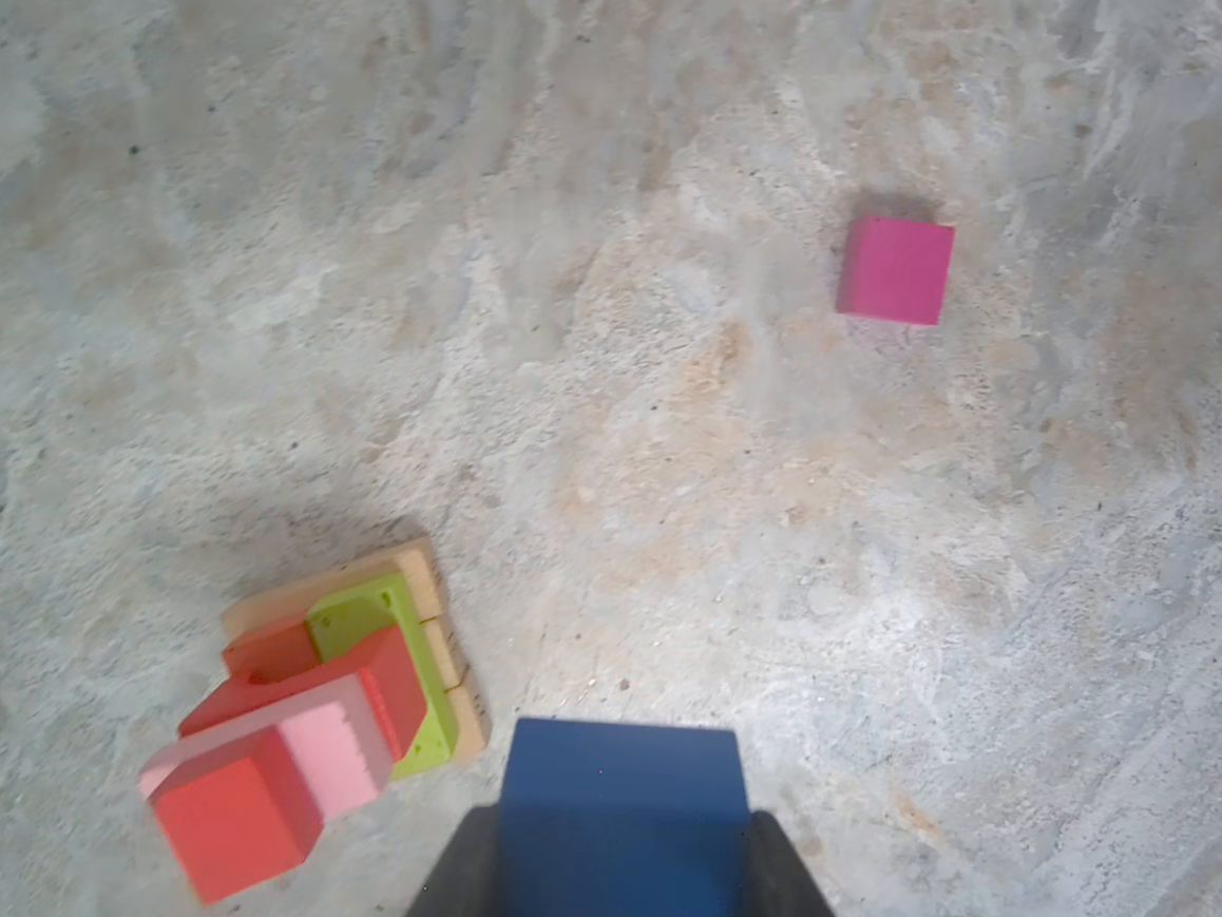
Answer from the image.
**Which is at a greater distance from the camera, the blue cube or the pink block at [898, 254]?**
pink block

**Would the pink block at [898, 254] go between two walls 2 centimetres apart? Reply YES or NO.**
NO.

